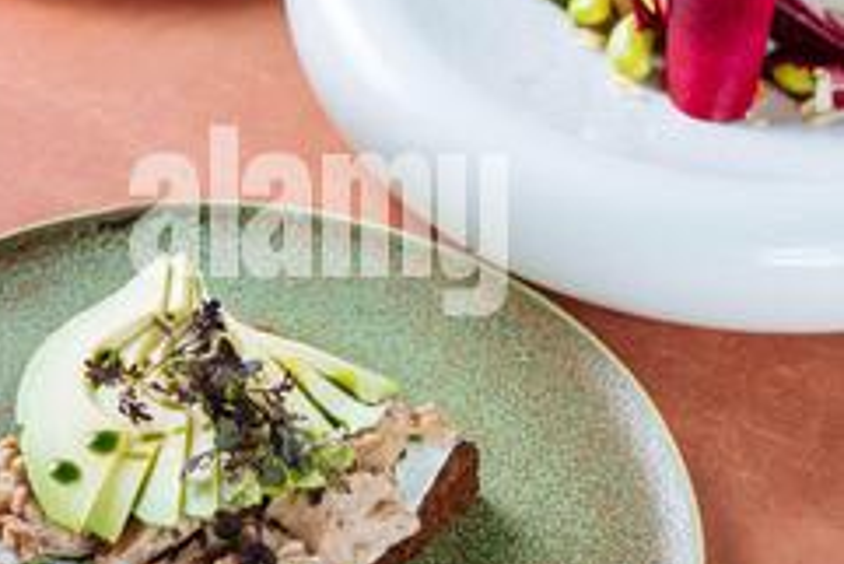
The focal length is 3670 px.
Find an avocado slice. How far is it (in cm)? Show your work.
Pixel: (78, 404)
Edge pixels: (43, 509), (162, 257)
Apparent size = √((162 - 43)² + (509 - 257)²) = 279 px
Physical size ≈ 7.1 cm
Depth = focal length · physical size / apparent size = 3670 · 7.1 / 279 = 93.4 cm
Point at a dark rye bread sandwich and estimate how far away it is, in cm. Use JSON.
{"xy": [197, 495], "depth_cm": 91.8}
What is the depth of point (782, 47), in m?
1.113
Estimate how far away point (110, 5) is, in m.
1.191
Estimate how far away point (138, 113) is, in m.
1.140
